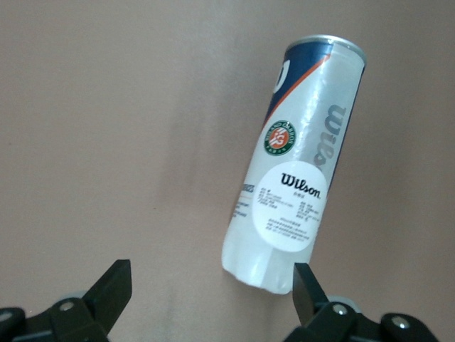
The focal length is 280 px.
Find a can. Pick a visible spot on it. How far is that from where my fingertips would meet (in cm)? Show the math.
Where the fingertips would meet: pixel (212, 278), depth ≈ 16.4 cm
Can: pixel (272, 231), depth ≈ 21.3 cm
Forward = object depth - fingertip depth = 21.3 - 16.4 = 4.9 cm
Right of the fingertips ≈ 4.3 cm
Down from the fingertips ≈ -1.8 cm
Straight-line distance = √(forward² + right² + down²) = √(4.9² + 4.3² + (-1.8)²) = 6.8 cm
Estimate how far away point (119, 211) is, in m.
0.280
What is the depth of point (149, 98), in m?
0.289
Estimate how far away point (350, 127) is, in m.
0.296
